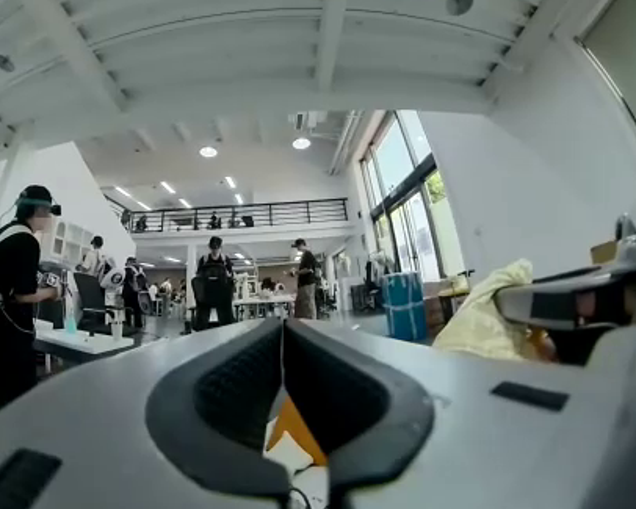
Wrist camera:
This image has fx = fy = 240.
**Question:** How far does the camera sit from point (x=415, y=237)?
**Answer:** 196.5 in

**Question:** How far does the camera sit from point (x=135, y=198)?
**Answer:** 229.8 in

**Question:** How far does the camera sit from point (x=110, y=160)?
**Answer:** 200.6 in

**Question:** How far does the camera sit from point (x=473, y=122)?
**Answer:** 99.0 in

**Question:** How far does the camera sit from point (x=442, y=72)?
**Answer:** 73.6 in

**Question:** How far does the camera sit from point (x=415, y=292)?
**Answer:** 127.6 in

